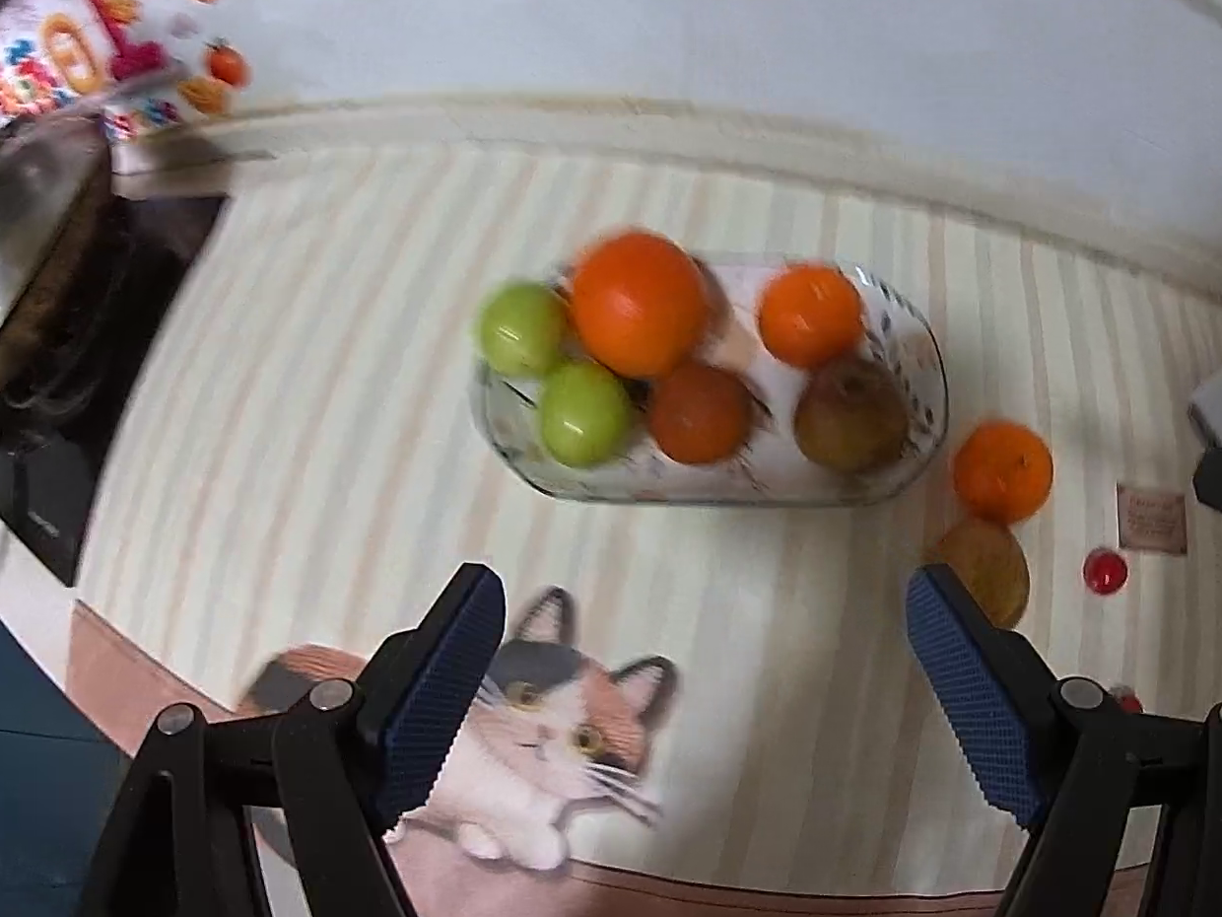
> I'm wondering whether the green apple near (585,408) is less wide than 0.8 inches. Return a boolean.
false
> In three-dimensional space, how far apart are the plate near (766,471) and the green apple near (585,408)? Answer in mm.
107
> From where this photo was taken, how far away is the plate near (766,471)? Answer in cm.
33.8
